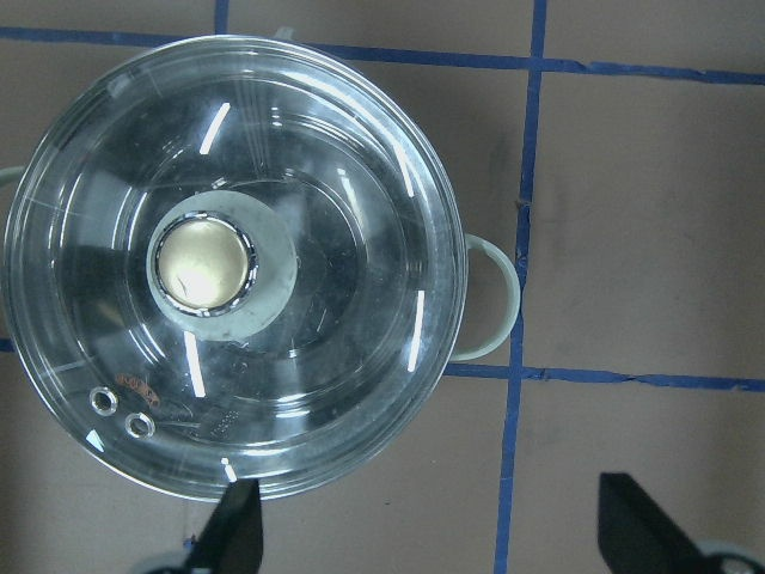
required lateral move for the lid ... left
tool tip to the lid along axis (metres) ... 0.08
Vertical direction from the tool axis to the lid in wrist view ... up
